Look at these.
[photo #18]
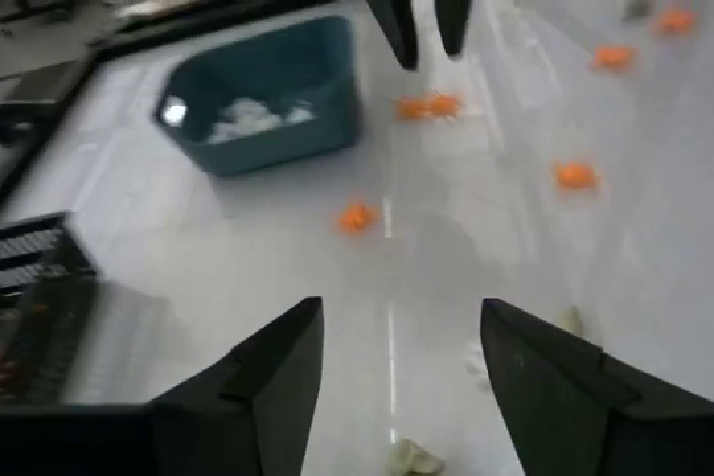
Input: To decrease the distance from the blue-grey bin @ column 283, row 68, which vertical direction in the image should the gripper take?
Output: up
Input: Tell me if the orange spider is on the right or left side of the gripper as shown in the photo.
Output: right
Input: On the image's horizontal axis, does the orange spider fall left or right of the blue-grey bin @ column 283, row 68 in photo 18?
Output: right
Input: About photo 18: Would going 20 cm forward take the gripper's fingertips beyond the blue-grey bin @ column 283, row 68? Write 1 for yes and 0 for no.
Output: 0
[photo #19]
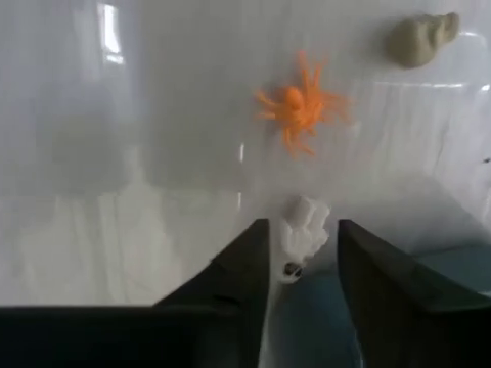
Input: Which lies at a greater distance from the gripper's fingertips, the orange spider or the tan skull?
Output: the tan skull
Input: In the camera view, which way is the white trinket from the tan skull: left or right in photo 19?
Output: left
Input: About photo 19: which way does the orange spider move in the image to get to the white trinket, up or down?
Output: down
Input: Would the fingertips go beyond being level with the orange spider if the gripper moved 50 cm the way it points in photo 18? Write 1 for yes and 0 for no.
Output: 1
